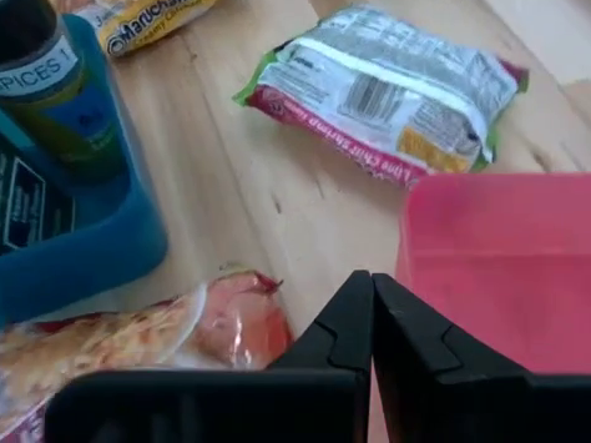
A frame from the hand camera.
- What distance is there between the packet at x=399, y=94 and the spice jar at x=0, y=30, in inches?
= 6.8
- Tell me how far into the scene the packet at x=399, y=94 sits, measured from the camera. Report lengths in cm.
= 21.7
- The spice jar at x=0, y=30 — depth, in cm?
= 14.9
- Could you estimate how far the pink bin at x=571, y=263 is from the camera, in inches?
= 8.7
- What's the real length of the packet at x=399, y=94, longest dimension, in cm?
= 13.6
